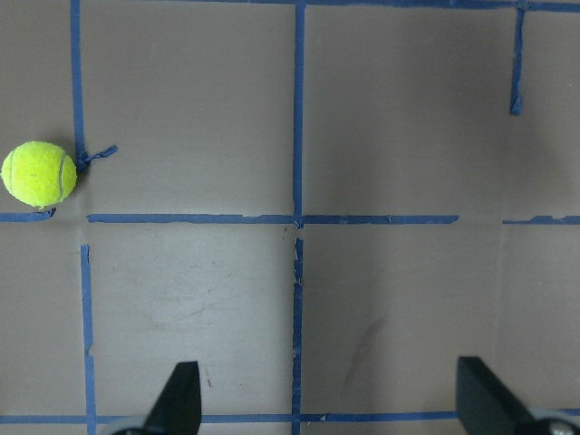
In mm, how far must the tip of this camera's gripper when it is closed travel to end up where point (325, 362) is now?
358

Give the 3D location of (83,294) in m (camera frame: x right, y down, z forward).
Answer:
(-0.238, 0.085, 0.479)

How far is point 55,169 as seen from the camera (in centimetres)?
41.5

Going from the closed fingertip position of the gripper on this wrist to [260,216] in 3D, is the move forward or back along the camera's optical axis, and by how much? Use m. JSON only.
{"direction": "forward", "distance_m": 0.316}

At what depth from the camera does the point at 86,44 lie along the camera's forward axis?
450 millimetres

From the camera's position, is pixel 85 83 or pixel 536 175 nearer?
pixel 85 83

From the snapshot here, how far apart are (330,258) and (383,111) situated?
0.177m

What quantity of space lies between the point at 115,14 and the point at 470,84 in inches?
15.54

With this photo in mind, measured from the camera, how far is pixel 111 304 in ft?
1.579

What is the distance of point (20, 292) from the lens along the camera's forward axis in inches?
18.73

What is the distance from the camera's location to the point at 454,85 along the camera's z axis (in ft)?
1.539

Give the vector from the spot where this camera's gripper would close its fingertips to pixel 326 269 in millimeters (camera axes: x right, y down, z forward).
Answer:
(27, 1, 326)

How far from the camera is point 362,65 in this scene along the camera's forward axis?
18.23 inches

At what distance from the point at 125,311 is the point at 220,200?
0.553 ft

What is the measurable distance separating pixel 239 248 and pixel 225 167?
0.307ft

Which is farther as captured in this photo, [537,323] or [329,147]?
[537,323]

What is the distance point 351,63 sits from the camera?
462 mm

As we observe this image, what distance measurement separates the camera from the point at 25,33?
0.446 metres

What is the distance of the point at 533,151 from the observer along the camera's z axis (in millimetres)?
481

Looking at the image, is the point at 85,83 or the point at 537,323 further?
the point at 537,323

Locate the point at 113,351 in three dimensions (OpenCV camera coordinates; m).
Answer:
(-0.207, 0.153, 0.487)

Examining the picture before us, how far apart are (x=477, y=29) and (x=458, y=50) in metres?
0.031

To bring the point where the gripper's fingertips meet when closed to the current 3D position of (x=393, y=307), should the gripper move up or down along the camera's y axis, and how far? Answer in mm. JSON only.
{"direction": "down", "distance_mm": 47}

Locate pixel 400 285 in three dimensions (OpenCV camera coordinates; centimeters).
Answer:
(12.6, 7.8, 49.2)

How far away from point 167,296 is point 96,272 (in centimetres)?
8.4
